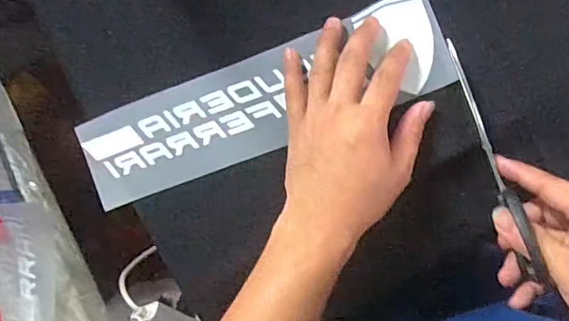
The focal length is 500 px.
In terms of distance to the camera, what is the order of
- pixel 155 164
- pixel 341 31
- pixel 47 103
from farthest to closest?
pixel 47 103
pixel 155 164
pixel 341 31

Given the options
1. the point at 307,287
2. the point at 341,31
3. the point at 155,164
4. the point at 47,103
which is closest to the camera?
the point at 307,287

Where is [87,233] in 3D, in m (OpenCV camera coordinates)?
(-0.321, 0.122, 0.891)

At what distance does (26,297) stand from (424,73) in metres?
0.489

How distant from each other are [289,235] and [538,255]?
0.164 metres

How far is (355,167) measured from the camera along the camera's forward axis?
1.106ft

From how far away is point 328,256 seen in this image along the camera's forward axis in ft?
1.098

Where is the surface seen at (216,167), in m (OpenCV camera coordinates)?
(-0.052, 0.006, 0.419)

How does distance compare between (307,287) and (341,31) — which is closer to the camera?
(307,287)

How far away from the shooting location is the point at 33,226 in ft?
1.905

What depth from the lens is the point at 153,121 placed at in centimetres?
43.8

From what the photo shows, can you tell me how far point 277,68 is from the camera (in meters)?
0.413

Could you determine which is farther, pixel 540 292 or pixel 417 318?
pixel 417 318

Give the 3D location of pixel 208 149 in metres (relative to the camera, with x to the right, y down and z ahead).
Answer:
(-0.060, -0.009, 0.424)

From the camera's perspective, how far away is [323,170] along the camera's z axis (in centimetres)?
34.6

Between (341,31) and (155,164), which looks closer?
(341,31)

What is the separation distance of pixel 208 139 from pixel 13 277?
315mm

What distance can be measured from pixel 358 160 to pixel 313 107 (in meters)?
0.058

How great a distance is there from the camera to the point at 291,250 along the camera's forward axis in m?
0.341

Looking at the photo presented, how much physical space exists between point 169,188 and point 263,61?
5.07 inches

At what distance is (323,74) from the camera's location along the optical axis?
1.210 feet

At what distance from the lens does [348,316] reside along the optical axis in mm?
433

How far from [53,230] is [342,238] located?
1.331 ft
